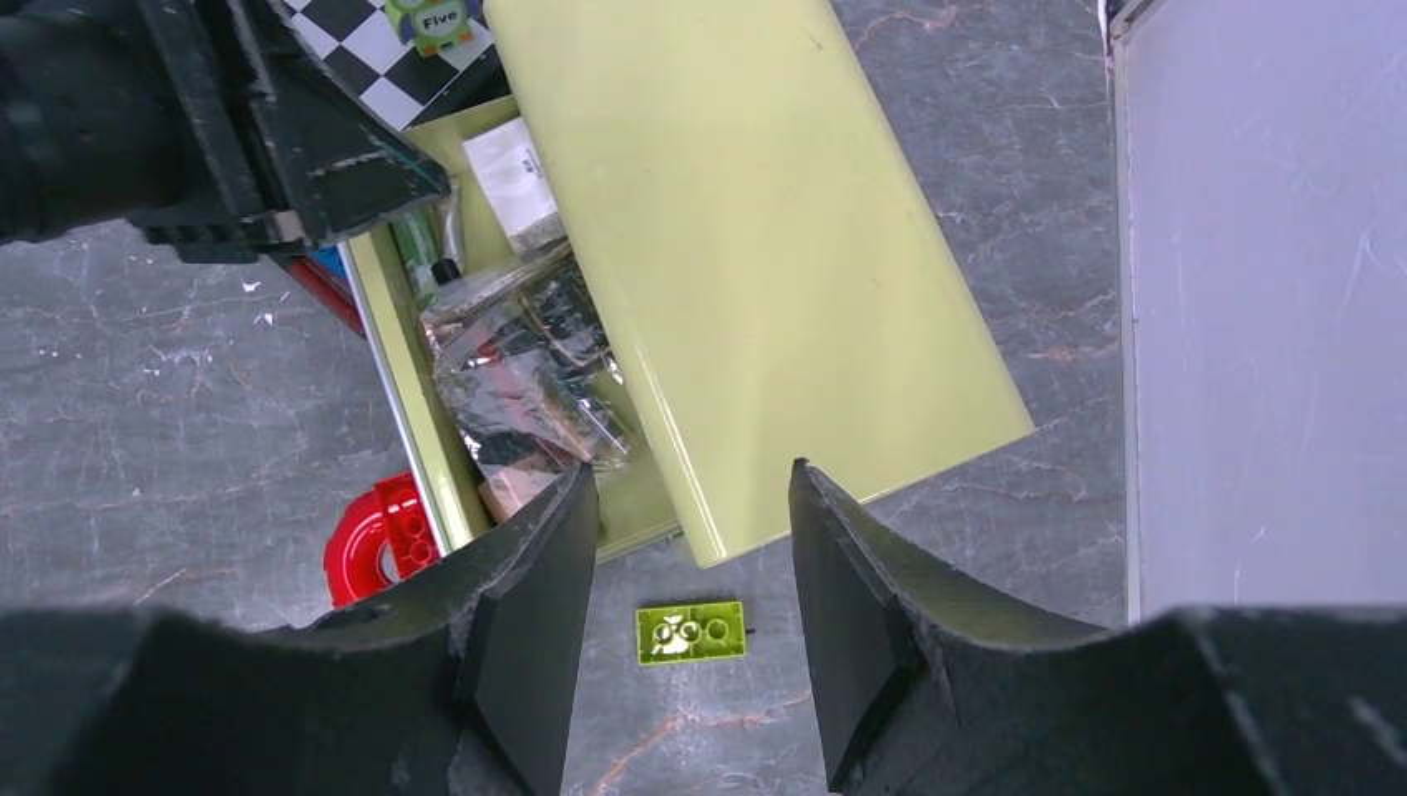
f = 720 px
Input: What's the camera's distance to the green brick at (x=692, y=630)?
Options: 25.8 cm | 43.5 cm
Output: 43.5 cm
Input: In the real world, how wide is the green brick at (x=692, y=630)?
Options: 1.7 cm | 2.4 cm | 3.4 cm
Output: 3.4 cm
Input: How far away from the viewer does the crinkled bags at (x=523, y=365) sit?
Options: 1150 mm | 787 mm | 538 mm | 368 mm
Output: 368 mm
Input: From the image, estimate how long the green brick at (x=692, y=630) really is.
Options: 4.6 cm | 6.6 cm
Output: 6.6 cm
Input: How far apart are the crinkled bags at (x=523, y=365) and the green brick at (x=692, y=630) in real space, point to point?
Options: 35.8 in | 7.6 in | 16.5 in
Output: 7.6 in
